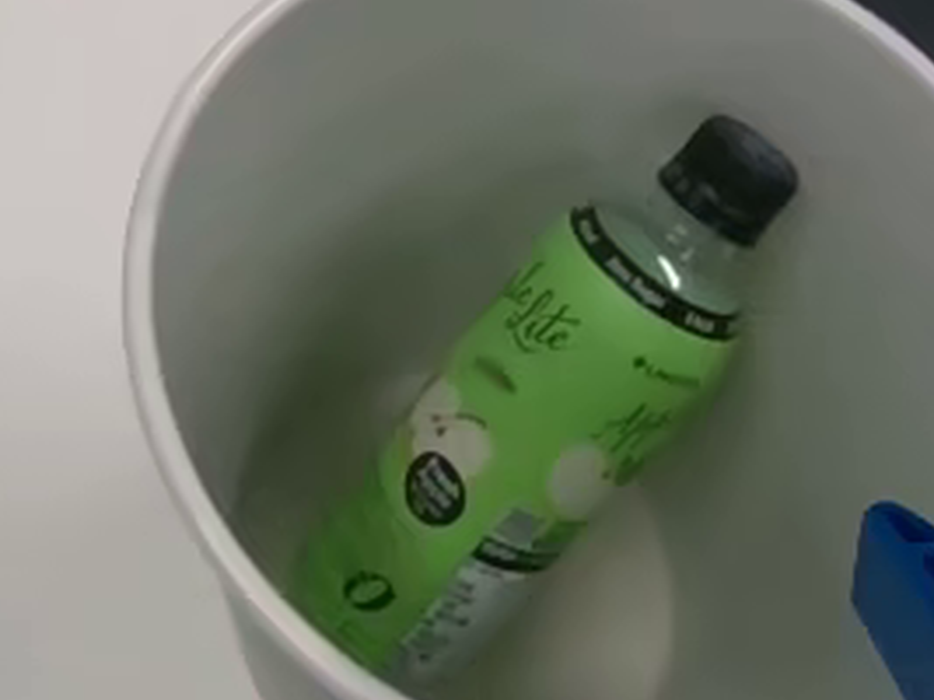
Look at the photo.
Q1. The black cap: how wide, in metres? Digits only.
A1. 0.030

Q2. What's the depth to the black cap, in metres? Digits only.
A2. 0.357

